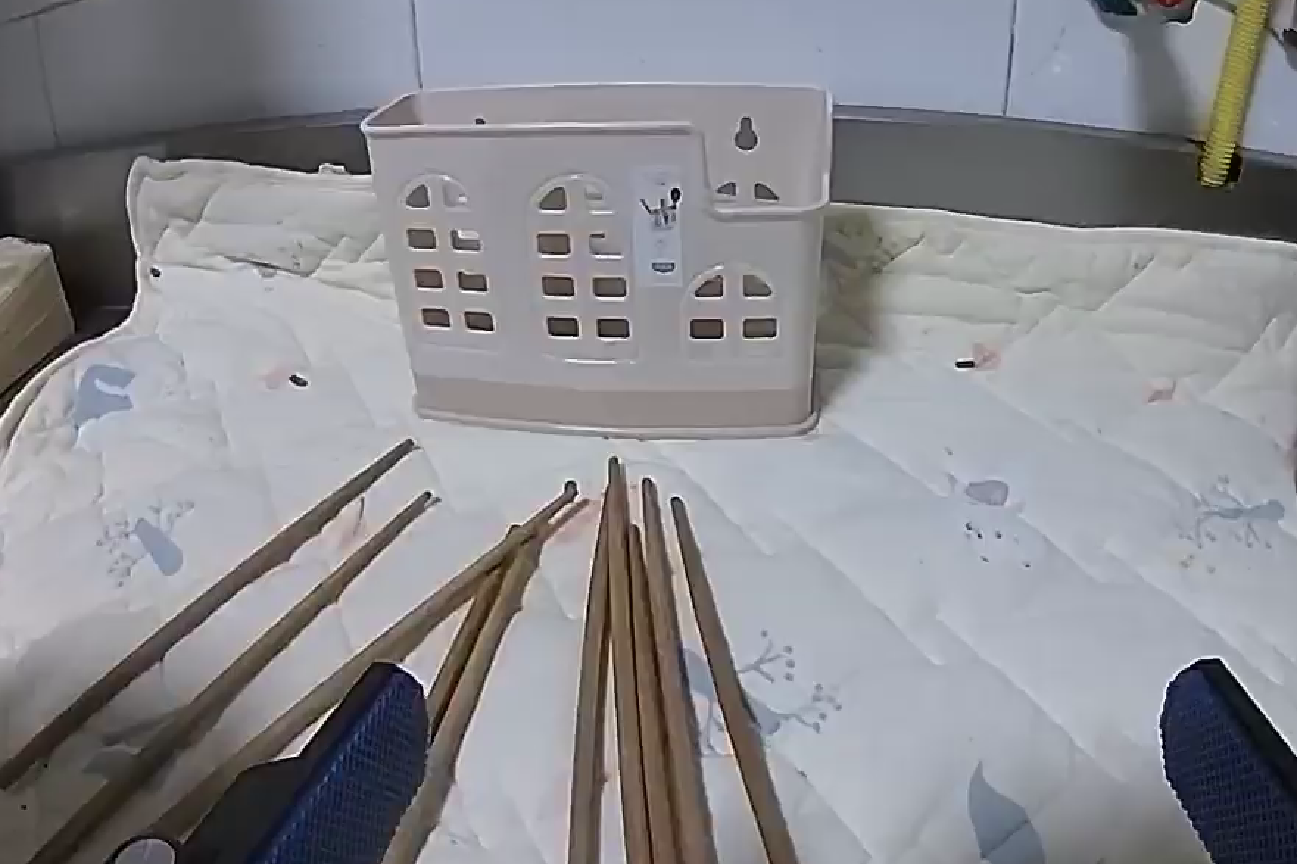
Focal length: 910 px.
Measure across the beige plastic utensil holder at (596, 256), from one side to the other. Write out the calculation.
Physical size: about 15.6 cm
Edges: (597, 86), (597, 432)
Apparent size = 432 - 86 = 346 px
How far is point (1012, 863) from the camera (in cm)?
22.9
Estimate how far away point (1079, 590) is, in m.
0.323
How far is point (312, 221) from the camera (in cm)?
45.9
